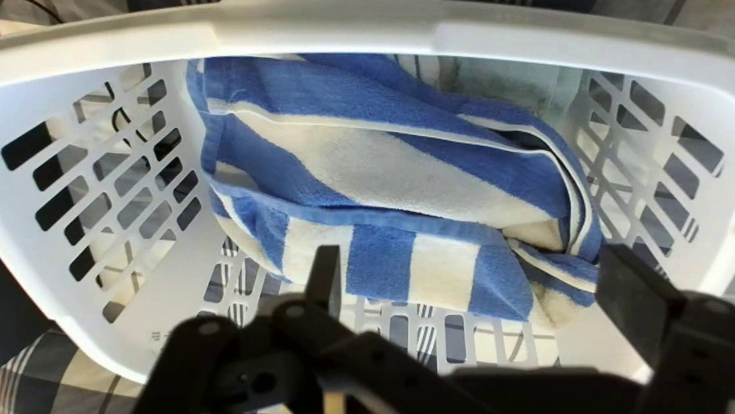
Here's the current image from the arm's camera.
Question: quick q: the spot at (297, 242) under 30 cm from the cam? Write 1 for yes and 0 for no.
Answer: 0

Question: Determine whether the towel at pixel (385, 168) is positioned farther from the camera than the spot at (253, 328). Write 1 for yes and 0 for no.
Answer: 1

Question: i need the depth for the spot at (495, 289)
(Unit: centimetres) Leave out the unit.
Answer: 48.7

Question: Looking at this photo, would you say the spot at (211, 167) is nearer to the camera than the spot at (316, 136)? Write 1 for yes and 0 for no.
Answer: 0

